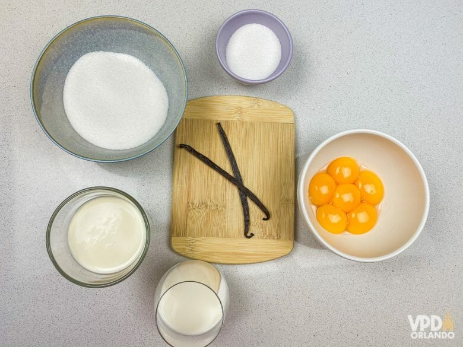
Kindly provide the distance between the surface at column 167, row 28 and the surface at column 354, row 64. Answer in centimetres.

About 24.7 centimetres

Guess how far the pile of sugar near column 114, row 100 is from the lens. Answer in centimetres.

About 55.1 centimetres

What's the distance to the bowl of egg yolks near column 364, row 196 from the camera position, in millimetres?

About 565 millimetres

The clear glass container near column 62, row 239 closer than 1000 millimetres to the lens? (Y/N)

Y

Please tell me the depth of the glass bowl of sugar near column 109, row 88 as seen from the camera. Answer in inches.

About 21.7 inches

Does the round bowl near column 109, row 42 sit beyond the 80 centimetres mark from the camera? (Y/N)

N

